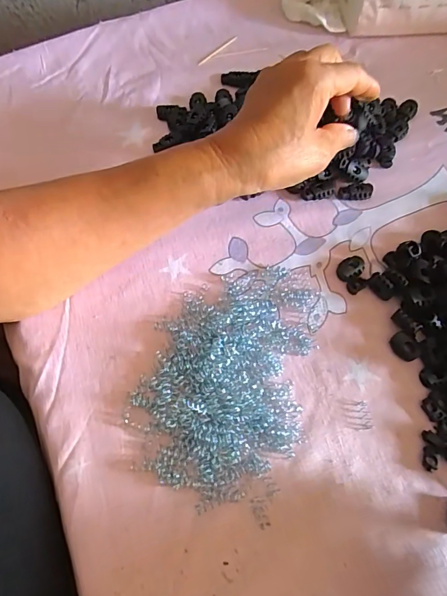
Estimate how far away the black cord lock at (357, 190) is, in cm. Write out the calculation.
Edge pixels: (337, 192), (373, 192)
True span ~ 3.1 cm
Apparent span = 373 - 337 = 36 px
Focal length ~ 400 px
Depth = focal length * true span / apparent span = 400 * 3.1 / 36 = 34.4 cm
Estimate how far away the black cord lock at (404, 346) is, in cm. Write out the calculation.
Edge pixels: (392, 336), (418, 357)
True span ~ 2.5 cm
Apparent span = sqrt((418 - 392)**2 + (357 - 336)**2) = 33 px
Depth = focal length * true span / apparent span = 400 * 2.5 / 33 = 30.3 cm
